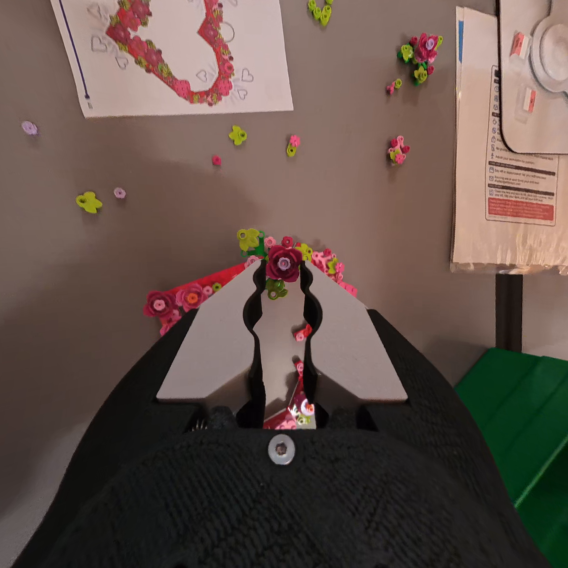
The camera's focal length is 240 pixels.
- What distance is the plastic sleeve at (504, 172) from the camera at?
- ~11.5 inches.
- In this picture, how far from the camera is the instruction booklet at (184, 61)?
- ~7.7 inches.
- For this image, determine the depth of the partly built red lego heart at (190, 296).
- ~7.3 inches.
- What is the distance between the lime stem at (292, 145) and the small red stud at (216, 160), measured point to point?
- ~2.8 inches.
